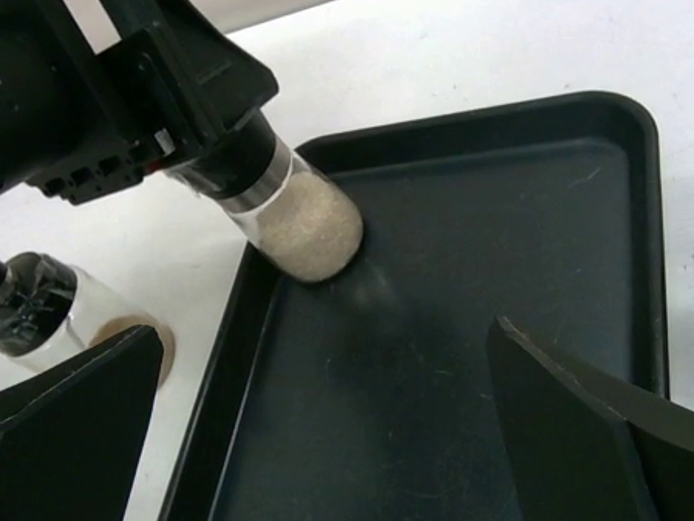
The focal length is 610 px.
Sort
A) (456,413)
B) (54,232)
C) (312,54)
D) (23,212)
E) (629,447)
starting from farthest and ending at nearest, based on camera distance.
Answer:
(23,212) > (54,232) > (312,54) > (456,413) > (629,447)

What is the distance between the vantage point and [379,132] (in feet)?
1.283

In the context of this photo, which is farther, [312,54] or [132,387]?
[312,54]

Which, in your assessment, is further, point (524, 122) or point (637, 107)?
point (524, 122)

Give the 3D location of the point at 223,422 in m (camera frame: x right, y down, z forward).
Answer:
(-0.071, 0.094, 0.350)

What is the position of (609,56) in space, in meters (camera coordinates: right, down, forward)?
(0.160, -0.125, 0.368)

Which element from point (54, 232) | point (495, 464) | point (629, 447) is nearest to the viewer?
point (629, 447)

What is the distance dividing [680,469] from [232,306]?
0.327 m

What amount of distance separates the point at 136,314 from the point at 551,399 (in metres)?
0.343

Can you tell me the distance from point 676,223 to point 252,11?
1.538 ft

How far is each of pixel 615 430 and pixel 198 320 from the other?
36.1 centimetres

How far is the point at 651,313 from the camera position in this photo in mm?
259

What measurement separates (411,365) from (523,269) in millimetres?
78

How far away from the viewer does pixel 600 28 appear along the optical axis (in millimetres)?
383

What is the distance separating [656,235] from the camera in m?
0.274

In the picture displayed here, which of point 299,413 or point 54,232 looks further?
point 54,232

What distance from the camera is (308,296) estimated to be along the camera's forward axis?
1.249 feet

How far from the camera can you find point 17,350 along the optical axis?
1.096ft

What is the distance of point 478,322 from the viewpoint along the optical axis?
0.318 meters

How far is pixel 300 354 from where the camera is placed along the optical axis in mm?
360

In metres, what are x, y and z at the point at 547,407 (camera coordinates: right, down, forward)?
(0.035, 0.025, 0.105)

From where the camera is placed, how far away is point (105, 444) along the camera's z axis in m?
0.114

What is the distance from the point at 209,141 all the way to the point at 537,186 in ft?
0.645
